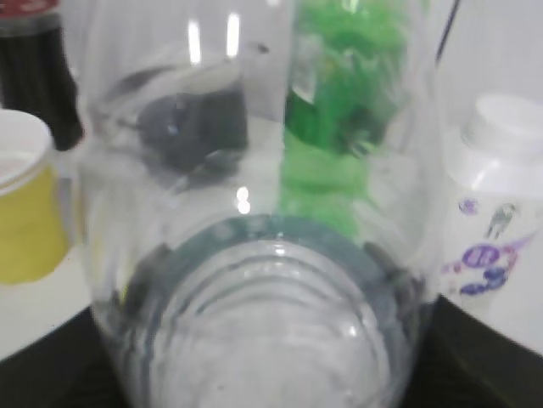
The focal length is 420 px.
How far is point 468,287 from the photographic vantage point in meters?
0.23

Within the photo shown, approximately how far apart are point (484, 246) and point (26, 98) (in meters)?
0.32

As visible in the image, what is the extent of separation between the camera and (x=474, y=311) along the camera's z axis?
0.22 metres

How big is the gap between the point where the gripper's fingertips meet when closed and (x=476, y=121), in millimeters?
147

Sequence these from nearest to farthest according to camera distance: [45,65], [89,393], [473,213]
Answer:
[89,393] → [473,213] → [45,65]

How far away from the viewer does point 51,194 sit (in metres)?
0.22

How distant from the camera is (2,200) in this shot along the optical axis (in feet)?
0.64

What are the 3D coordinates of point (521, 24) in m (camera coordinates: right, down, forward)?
(0.177, -0.117, 0.299)

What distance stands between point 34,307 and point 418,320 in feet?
0.66

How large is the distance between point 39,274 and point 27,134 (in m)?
0.08

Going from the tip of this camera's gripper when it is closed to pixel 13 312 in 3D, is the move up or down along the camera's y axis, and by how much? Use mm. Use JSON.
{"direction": "down", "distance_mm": 36}

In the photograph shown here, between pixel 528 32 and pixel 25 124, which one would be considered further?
pixel 528 32

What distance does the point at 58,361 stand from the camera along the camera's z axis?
6.8 centimetres

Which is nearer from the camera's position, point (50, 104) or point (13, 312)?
point (13, 312)

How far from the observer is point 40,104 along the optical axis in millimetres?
308

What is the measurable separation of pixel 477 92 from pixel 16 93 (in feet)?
1.17

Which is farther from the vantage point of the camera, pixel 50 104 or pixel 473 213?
pixel 50 104

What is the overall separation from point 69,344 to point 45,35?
280 millimetres

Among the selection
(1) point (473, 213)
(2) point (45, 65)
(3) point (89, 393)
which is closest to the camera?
(3) point (89, 393)

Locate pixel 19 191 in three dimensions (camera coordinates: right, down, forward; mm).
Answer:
(-120, 1, 198)

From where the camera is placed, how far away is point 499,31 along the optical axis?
30.9 cm

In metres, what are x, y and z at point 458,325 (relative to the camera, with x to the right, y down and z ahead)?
(0.034, 0.025, 0.077)

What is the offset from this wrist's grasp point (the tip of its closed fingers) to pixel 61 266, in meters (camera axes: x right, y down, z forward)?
(-0.115, 0.017, 0.110)

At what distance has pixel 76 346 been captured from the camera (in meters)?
0.07

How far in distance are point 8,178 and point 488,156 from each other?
22.4cm

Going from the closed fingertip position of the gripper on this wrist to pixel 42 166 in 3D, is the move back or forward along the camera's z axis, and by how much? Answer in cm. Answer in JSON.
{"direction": "forward", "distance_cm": 9.4}

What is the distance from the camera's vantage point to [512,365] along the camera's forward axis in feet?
0.21
